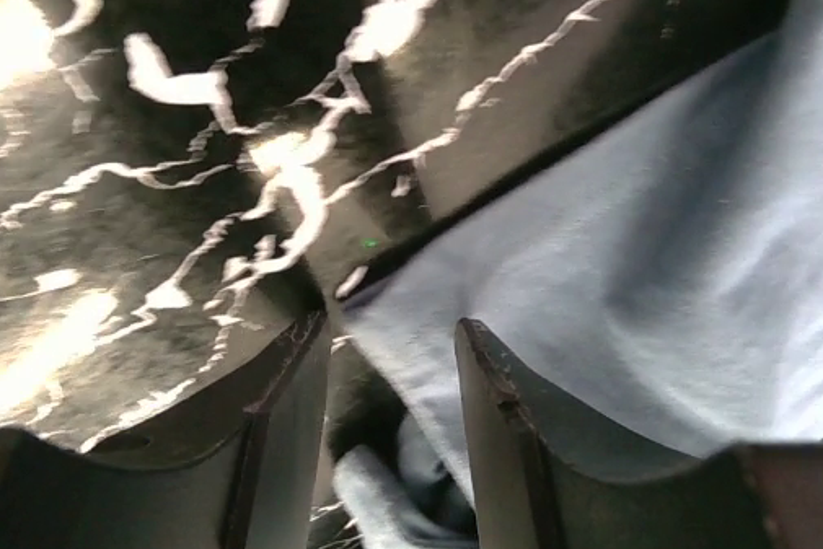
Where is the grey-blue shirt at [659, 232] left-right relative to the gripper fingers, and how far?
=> The lateral shift required before the jaws line up with the grey-blue shirt at [659, 232] is 60 millimeters right.
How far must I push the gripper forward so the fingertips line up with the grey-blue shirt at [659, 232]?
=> Depth-wise, along the approach, the grey-blue shirt at [659, 232] lies in front of the fingers by 14 millimeters.
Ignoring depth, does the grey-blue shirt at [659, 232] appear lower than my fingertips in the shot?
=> No.
